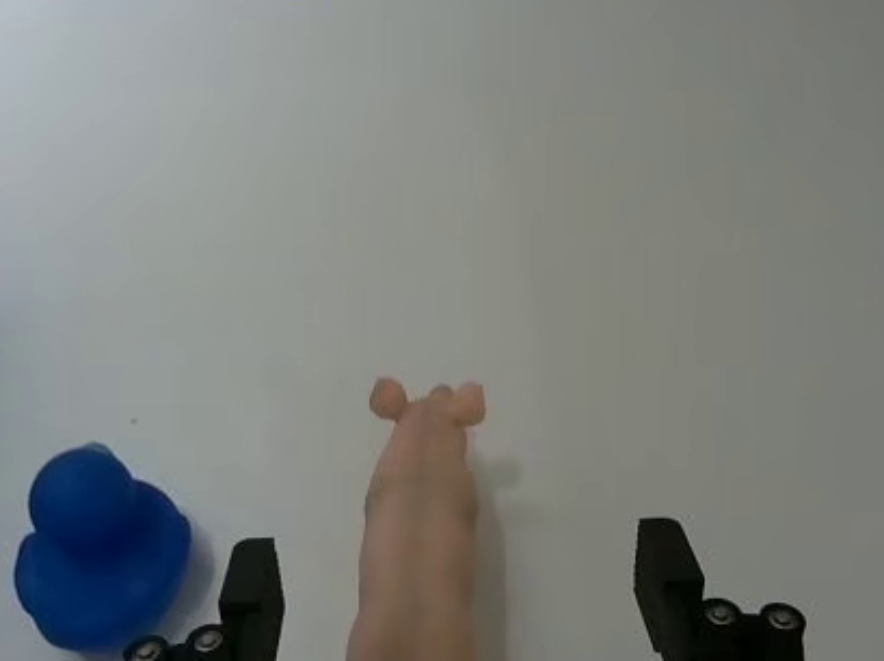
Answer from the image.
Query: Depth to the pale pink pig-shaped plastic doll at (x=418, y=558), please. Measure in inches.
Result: Approximately 8.2in
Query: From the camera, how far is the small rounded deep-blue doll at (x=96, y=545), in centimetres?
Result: Approximately 22.3cm
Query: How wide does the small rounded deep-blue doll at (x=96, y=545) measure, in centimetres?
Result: Approximately 4.5cm
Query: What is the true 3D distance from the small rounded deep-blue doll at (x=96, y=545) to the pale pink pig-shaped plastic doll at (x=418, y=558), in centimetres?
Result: Approximately 8.6cm
